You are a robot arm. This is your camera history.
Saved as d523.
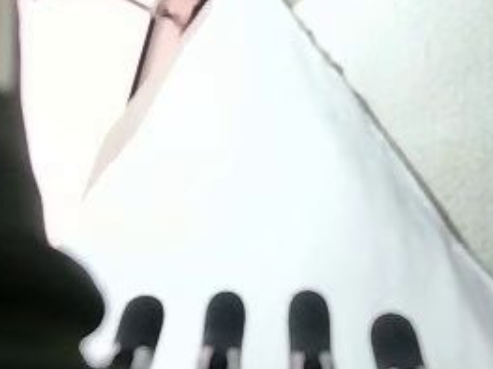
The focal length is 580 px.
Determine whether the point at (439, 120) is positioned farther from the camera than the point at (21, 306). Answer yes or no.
Yes
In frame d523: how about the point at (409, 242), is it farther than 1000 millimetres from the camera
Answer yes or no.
No
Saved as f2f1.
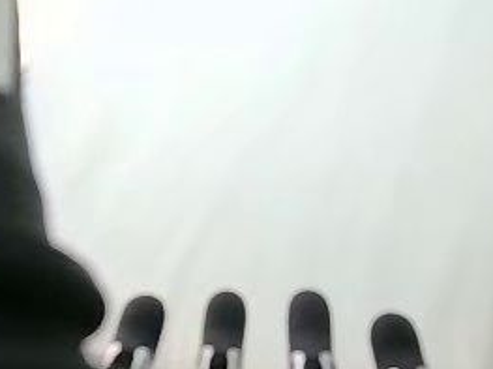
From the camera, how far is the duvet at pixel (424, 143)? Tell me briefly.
In this image, the depth of the duvet at pixel (424, 143) is roughly 385 millimetres.
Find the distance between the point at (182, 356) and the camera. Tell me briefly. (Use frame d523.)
The point at (182, 356) lies at roughly 665 millimetres from the camera.
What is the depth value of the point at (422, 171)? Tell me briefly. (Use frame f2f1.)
Seen from the camera, the point at (422, 171) lies at a depth of 378 millimetres.
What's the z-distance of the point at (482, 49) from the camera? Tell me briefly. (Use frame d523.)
The point at (482, 49) sits 591 millimetres from the camera.
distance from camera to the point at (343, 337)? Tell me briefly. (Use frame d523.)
Seen from the camera, the point at (343, 337) lies at a depth of 489 millimetres.
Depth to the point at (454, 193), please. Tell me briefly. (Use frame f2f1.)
In camera coordinates, the point at (454, 193) has a depth of 360 millimetres.
